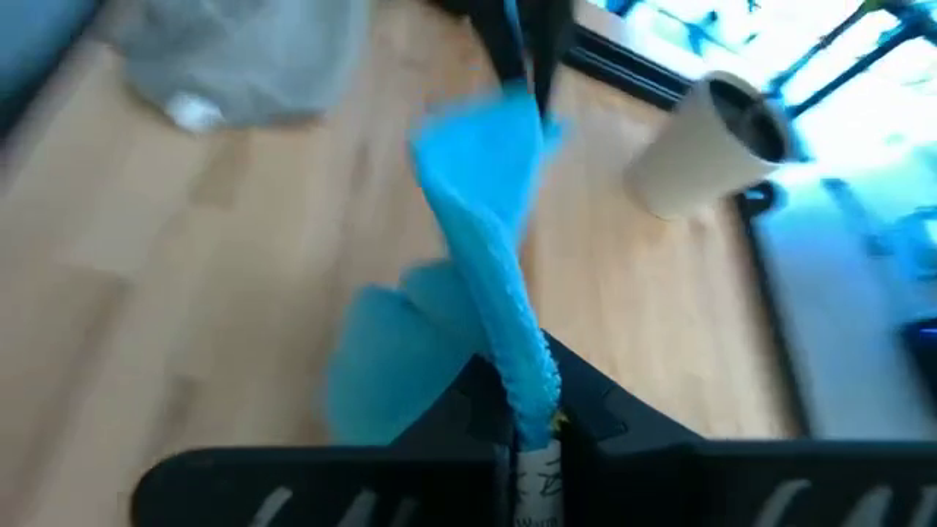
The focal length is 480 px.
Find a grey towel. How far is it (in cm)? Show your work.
Location: (239, 63)
Opposite edges: (126, 64), (352, 64)
Apparent span = 352 − 126 = 226 px
Real span ≈ 18.8 cm
Depth = focal length × real span / apparent span = 480 × 18.8 / 226 = 39.9 cm
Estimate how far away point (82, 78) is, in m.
0.36
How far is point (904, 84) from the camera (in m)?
3.73
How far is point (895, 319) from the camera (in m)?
2.63
